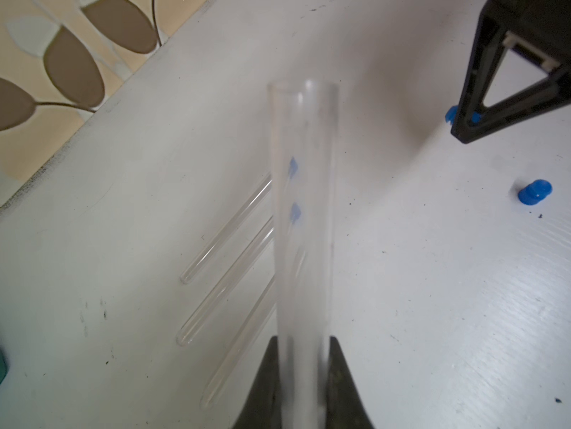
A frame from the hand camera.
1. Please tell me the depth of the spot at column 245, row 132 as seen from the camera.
30.9 cm
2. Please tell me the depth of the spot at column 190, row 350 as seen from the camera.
23.2 cm
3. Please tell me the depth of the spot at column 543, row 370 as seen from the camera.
15.6 cm
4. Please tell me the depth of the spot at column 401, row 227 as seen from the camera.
21.6 cm
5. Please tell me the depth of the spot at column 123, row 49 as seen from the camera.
42.1 cm
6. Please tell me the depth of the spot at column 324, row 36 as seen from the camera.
33.4 cm
